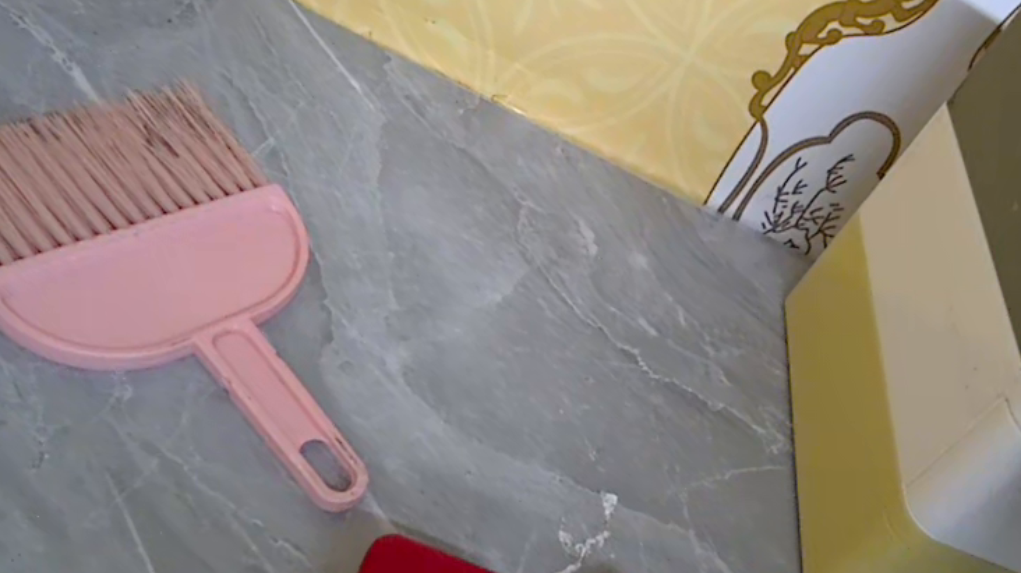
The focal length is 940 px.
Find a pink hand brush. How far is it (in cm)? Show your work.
Pixel: (116, 225)
Endpoints: (18, 123), (356, 500)
Size in the image = √((356 - 18)² + (500 - 123)²) = 506 px
Real size ≈ 19.0 cm
Distance from the camera = focal length · real size / size in the image = 940 · 19.0 / 506 = 35.3 cm
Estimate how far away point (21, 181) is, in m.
0.346
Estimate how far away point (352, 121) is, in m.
0.462
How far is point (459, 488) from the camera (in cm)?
37.1
